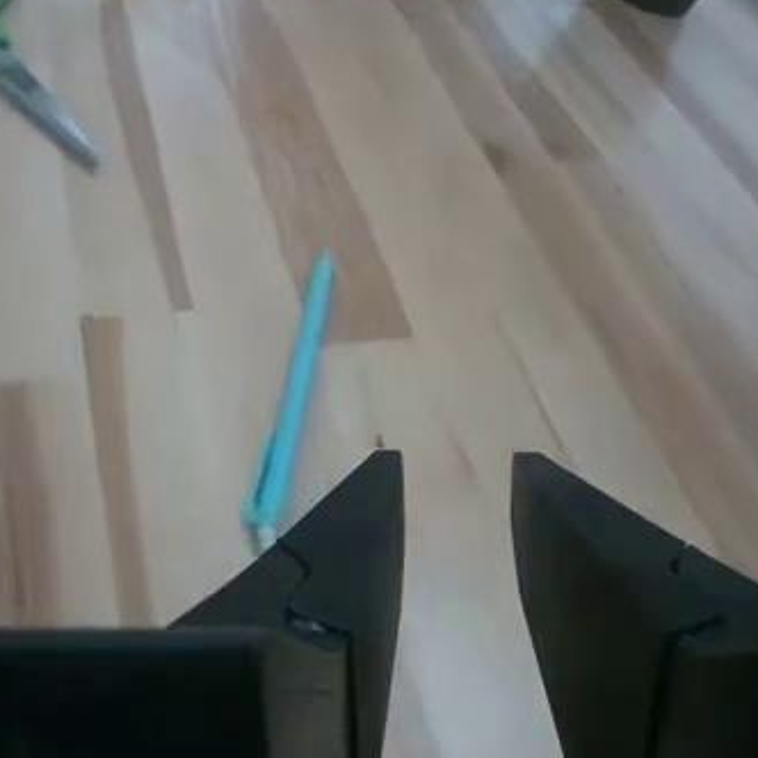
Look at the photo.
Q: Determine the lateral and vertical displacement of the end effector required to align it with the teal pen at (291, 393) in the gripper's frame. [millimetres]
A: left 48 mm / down 60 mm
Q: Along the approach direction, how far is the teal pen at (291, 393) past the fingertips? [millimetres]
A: 165 mm
